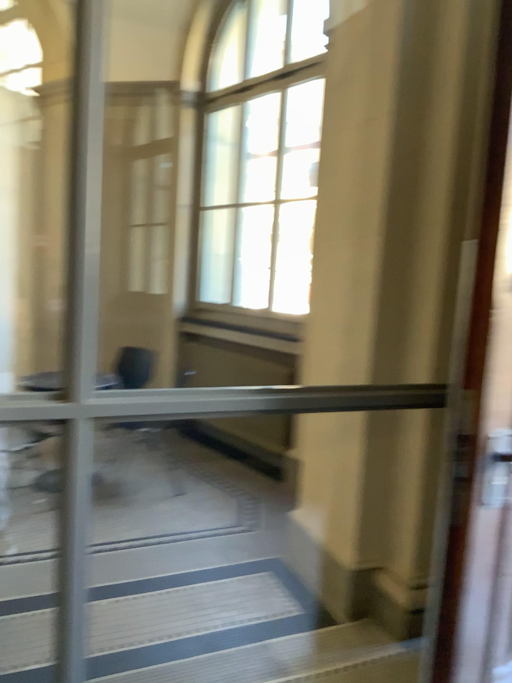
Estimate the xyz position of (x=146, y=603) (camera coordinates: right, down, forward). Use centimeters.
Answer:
(-50, 119, 260)

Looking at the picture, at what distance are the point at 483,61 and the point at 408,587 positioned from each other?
2.24 metres

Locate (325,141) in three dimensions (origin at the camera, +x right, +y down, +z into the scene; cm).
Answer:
(34, -98, 284)

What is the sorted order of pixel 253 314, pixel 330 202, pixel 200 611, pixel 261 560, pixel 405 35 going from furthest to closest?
pixel 253 314 > pixel 261 560 > pixel 330 202 > pixel 200 611 > pixel 405 35

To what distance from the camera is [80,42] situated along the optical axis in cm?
135

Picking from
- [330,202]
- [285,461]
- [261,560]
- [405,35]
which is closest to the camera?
[405,35]

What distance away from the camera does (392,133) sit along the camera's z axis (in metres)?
2.40

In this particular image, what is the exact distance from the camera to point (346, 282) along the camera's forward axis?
8.87 feet

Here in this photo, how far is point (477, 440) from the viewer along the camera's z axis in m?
1.55

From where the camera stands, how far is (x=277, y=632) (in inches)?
96.9

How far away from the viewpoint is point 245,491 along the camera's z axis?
157 inches

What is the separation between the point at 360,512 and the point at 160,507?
147 centimetres

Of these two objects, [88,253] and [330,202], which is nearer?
[88,253]

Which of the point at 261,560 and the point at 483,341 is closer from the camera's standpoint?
the point at 483,341

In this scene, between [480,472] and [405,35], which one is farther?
[405,35]

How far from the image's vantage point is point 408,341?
2494 mm

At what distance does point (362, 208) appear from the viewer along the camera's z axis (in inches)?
103

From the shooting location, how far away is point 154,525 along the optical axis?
3340 mm

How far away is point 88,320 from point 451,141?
1.75m

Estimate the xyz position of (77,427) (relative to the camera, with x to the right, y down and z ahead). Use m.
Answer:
(-0.46, 0.22, 1.47)

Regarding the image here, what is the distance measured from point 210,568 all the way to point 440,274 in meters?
1.83

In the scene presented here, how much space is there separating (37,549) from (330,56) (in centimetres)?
286

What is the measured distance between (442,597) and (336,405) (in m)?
0.61
